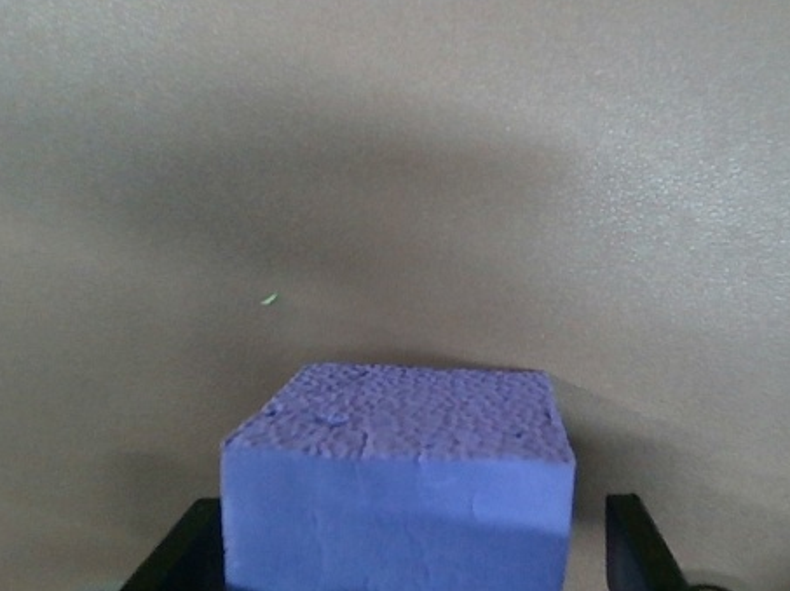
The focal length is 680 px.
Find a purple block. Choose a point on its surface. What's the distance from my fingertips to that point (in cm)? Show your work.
Where the fingertips would meet: pixel (420, 508), depth ~ 16.4 cm
Purple block: pixel (400, 495), depth ~ 11.0 cm
Ahead = object depth - fingertip depth = 11.0 - 16.4 = -5.4 cm
Right of the fingertips ~ 0.0 cm
Down from the fingertips ~ -2.2 cm
Straight-line distance = sqrt(ahead**2 + right**2 + down**2) = sqrt((-5.4)**2 + 0.0**2 + (-2.2)**2) = 5.8 cm
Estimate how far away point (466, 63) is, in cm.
16.0
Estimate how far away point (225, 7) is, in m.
0.161
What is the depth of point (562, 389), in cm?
16.9
